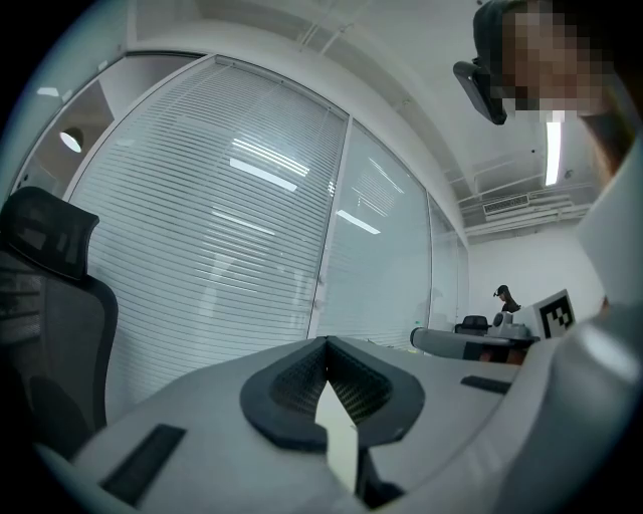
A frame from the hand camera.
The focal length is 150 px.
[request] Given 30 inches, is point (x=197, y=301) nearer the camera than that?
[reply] yes
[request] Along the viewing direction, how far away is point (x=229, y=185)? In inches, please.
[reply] approximately 17.2 inches
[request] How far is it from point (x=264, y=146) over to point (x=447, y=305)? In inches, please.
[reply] approximately 74.2 inches
